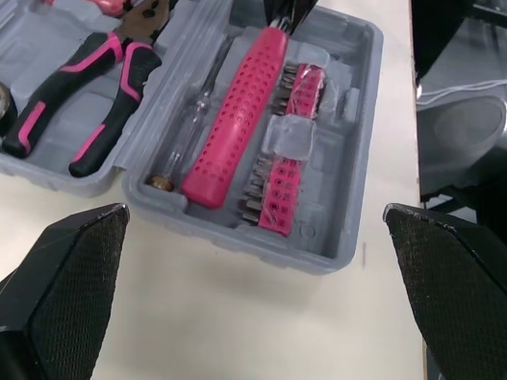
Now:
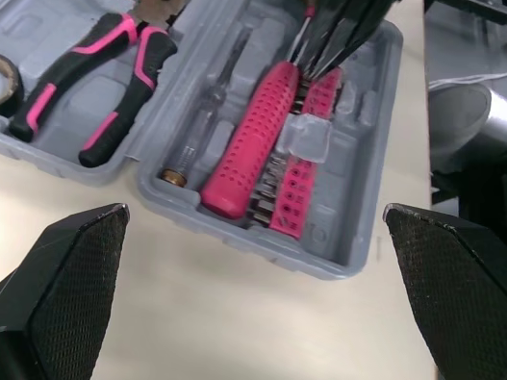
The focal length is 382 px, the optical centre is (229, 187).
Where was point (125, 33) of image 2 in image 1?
[111, 50]
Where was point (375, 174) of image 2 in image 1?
[361, 168]
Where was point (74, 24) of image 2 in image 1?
[62, 46]
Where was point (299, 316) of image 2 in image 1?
[292, 312]
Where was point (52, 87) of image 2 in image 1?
[42, 104]
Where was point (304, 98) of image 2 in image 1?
[287, 99]
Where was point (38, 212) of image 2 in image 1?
[31, 224]
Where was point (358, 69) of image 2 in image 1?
[340, 69]
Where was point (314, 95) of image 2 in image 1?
[297, 96]
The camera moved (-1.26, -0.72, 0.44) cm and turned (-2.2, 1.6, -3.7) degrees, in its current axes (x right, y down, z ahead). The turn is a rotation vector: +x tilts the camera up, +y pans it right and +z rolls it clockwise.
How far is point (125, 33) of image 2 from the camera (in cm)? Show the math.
Match in image 1: (111, 50)
Lens distortion: small
Without the rotation = (111, 50) rotated by (2.2, -1.6, 3.7) degrees = (107, 24)
Shift in x = 107 − 125 = -18 px
Pixels from centre = 107 − 229 = -122 px
Depth = (focal length × move right − pixels from centre × move ahead) / shift = (382 × (-1.26) − (-122) × 0.44) / (-18) = (-481.32 − (-53.68)) / (-18) = -427.64 / (-18) = 23.8 cm
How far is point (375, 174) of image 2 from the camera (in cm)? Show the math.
Match in image 1: (361, 168)
Lens distortion: small
Without the rotation = (361, 168) rotated by (2.2, -1.6, 3.7) degrees = (351, 162)
Shift in x = 351 − 375 = -24 px
Pixels from centre = 351 − 229 = 122 px
Depth = (focal length × move right − pixels from centre × move ahead) / shift = (382 × (-1.26) − 122 × 0.44) / (-24) = (-481.32 − 53.68) / (-24) = -535 / (-24) = 22.3 cm
